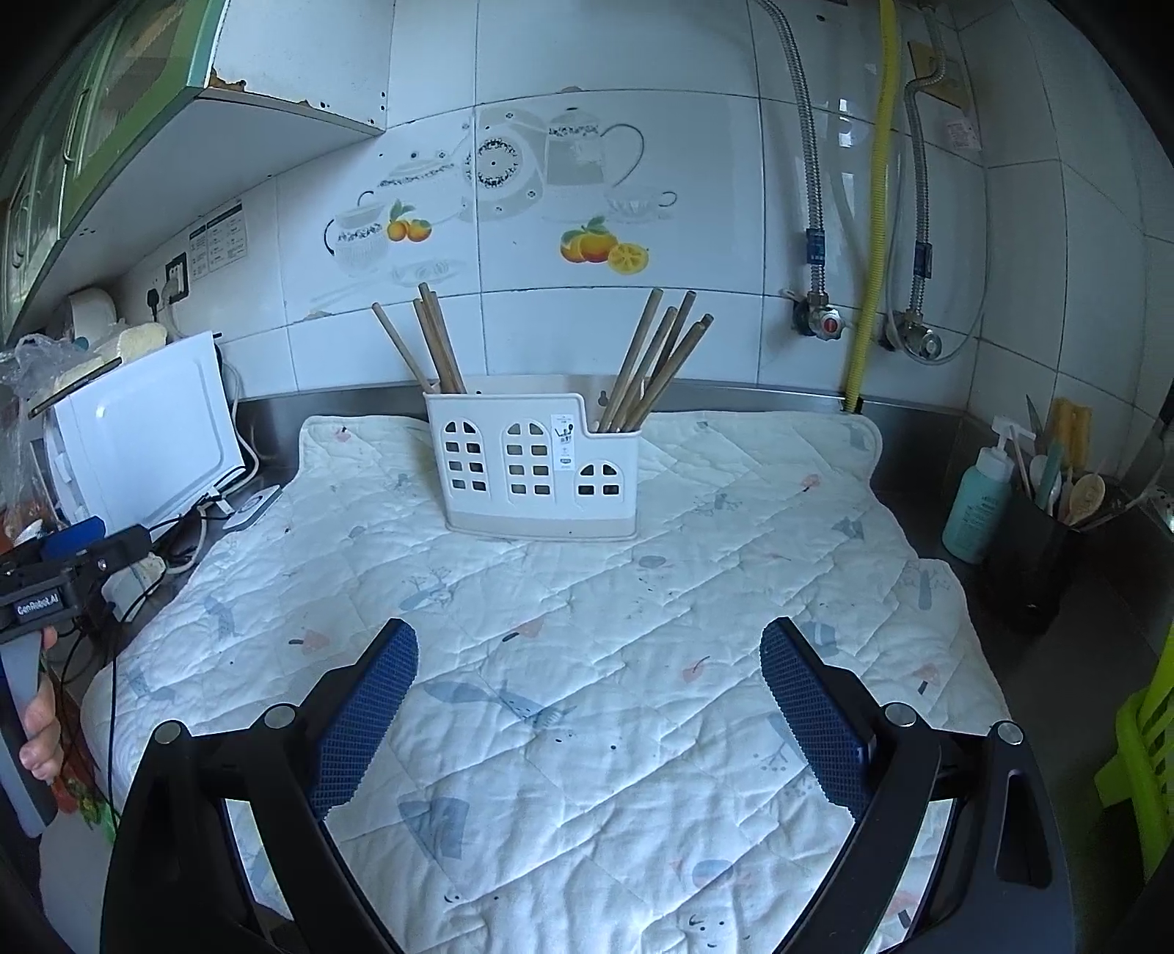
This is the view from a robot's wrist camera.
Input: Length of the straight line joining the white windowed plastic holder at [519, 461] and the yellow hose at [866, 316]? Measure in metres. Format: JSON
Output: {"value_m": 0.428}
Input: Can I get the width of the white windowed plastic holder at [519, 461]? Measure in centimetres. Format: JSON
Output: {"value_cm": 19.0}
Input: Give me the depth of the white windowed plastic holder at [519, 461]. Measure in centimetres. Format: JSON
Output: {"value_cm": 40.0}
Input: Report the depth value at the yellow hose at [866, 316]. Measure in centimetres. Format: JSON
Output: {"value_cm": 42.4}
